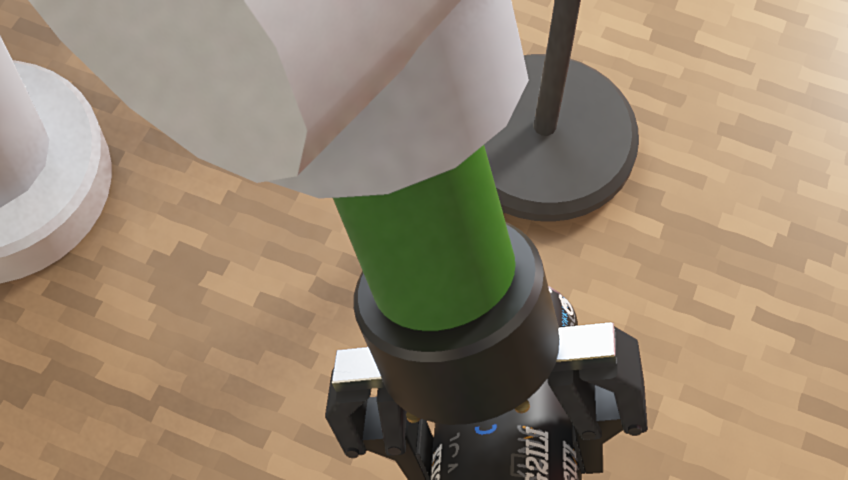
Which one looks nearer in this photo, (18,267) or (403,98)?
(403,98)

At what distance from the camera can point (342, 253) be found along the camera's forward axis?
2.166ft

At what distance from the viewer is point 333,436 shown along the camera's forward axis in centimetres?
61.1

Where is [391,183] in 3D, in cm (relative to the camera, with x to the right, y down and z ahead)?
(-0.8, -1.3, 27.5)

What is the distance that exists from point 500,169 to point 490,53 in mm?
398

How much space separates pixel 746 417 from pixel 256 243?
282 millimetres

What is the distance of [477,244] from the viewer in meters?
0.32

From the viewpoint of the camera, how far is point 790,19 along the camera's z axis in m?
0.74

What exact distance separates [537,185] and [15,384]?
30.2 cm

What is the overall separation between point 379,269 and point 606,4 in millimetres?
466

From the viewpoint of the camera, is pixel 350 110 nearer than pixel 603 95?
Yes

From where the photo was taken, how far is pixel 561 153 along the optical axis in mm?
672

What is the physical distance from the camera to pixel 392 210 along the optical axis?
30.3 centimetres

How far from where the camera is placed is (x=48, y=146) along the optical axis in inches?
25.53

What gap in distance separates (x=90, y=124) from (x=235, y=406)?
17.9 cm

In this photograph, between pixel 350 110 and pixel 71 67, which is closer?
pixel 350 110

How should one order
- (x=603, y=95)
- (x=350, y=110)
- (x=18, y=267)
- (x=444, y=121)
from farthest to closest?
1. (x=603, y=95)
2. (x=18, y=267)
3. (x=444, y=121)
4. (x=350, y=110)

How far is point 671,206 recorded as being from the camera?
0.68 meters

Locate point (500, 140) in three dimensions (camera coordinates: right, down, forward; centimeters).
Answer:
(4.4, -5.7, 67.5)

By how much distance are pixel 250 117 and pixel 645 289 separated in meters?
0.45

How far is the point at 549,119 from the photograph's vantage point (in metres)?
0.66

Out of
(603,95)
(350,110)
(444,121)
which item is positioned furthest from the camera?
(603,95)

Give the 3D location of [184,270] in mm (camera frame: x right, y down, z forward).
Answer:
(-133, 17, 654)
